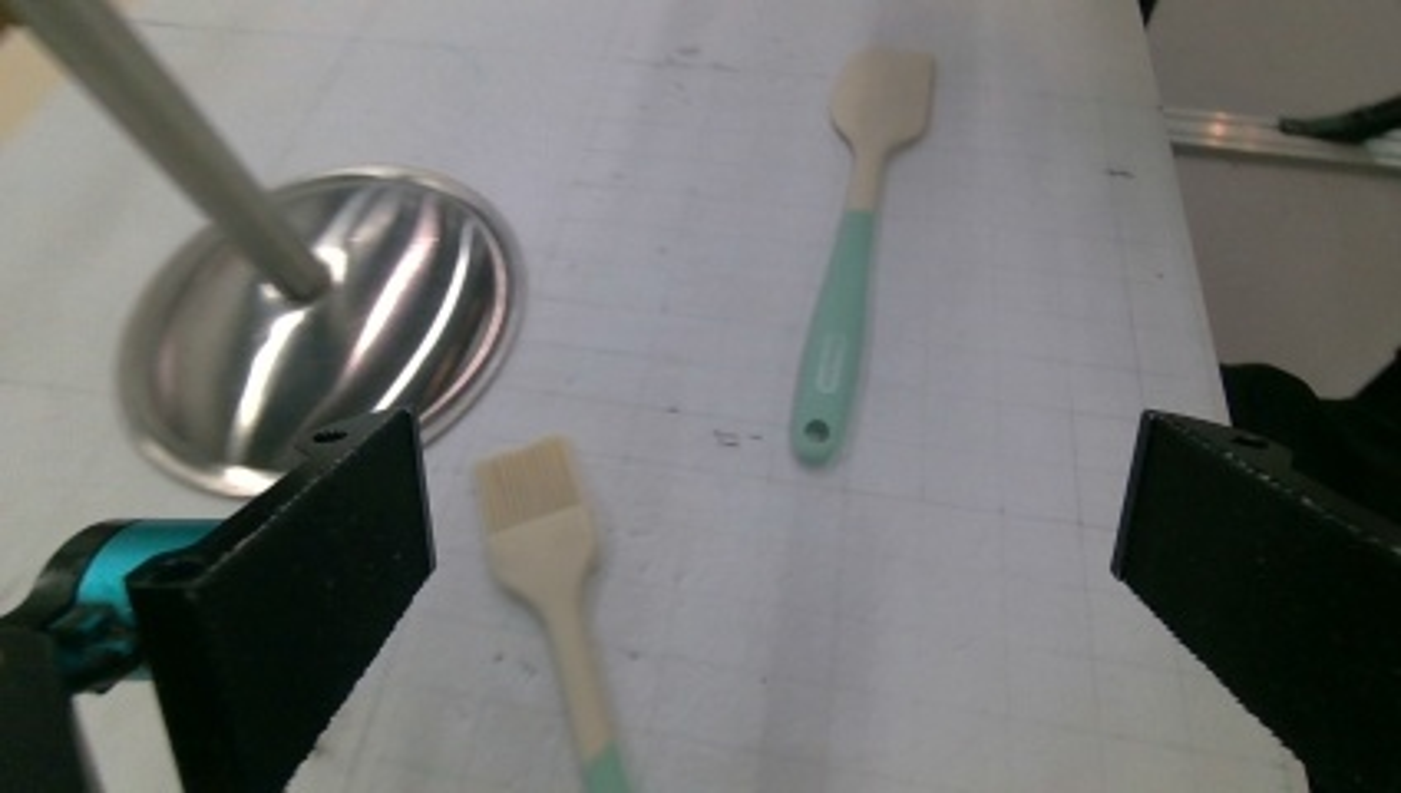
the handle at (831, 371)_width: 0.7 inches
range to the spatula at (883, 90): 12.4 inches
